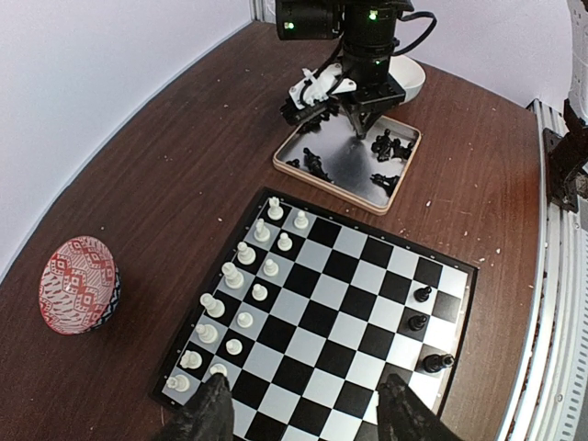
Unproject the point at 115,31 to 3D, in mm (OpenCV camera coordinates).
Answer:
(-318, -337, 386)

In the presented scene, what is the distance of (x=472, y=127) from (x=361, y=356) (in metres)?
0.43

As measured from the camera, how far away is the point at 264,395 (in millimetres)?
268

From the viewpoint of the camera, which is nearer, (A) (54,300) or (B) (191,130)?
(A) (54,300)

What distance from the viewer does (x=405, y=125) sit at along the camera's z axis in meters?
0.44

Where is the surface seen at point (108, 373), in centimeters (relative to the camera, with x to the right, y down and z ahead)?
(-22.4, 16.6, 28.4)

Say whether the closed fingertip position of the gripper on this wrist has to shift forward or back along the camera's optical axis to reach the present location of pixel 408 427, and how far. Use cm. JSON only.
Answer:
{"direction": "back", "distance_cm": 2.8}

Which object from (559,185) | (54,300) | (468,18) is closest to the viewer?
(54,300)

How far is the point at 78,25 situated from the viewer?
31.9cm

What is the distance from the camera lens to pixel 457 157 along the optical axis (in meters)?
0.43

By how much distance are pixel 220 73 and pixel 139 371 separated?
530mm

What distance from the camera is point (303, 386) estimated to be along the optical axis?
0.27 meters

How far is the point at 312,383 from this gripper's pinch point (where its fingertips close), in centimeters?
20.4

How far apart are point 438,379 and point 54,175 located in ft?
2.05

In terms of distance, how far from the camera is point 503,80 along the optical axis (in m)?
0.55

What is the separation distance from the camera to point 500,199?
0.40 metres

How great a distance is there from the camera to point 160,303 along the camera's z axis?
1.075 feet

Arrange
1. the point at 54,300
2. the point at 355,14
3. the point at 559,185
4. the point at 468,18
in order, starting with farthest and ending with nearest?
the point at 468,18 → the point at 559,185 → the point at 54,300 → the point at 355,14

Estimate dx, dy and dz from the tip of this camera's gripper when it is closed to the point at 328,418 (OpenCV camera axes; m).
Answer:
(0.024, 0.126, 0.164)

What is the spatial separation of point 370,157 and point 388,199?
0.245 ft

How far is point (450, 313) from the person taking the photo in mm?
304

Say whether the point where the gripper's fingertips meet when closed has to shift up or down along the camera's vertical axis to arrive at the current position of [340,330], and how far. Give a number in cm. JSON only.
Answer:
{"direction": "down", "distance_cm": 4.8}

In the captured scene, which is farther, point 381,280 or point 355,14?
point 381,280

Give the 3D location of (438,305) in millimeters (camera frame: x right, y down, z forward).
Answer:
(149, 82, 308)

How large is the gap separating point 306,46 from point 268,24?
0.522 ft

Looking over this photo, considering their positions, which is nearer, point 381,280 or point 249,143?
point 381,280

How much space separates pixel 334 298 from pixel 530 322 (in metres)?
0.26
